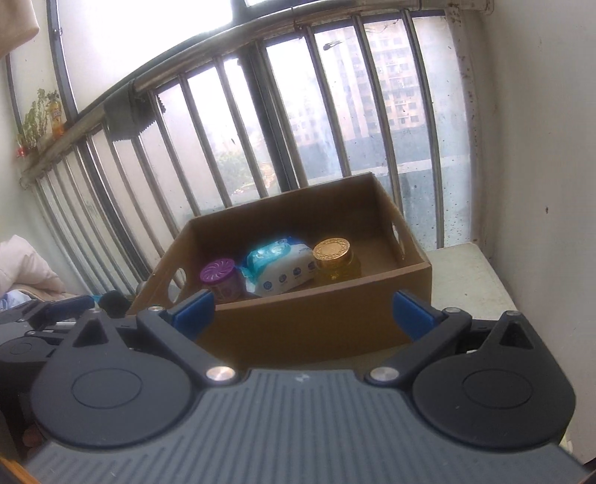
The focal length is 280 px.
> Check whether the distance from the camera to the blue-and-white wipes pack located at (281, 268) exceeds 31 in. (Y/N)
N.
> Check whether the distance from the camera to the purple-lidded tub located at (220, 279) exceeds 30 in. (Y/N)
N.
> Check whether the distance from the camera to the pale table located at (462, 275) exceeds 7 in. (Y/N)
Y.
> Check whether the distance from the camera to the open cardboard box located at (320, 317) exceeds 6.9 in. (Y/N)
Y.
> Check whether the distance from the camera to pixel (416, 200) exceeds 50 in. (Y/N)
N.
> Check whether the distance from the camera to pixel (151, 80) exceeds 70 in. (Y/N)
N.
